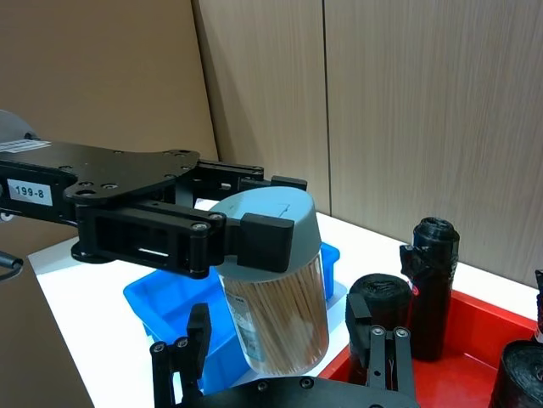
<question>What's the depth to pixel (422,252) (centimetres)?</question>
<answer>31.6 centimetres.</answer>
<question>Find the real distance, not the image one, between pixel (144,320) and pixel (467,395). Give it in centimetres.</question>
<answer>34.2 centimetres.</answer>
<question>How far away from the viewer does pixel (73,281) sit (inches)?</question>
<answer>22.6 inches.</answer>
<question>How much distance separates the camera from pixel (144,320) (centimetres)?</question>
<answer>36.9 centimetres.</answer>
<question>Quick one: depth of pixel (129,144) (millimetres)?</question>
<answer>763 millimetres.</answer>
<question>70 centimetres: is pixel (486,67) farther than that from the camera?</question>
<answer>No.</answer>
